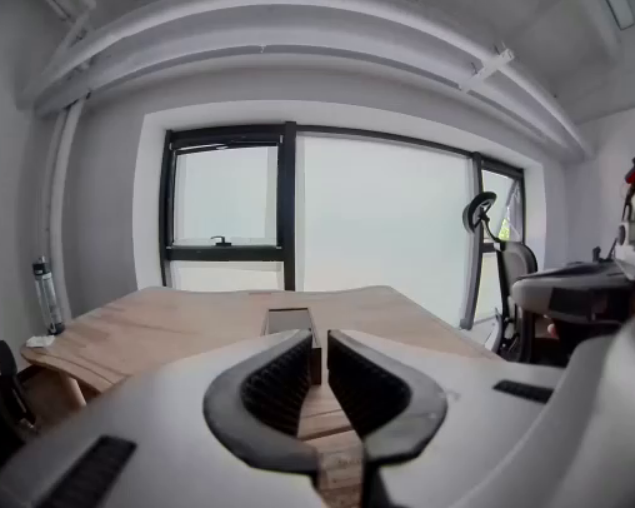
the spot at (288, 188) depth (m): 1.16
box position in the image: (288, 322)
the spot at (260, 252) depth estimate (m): 1.24
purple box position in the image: not in view
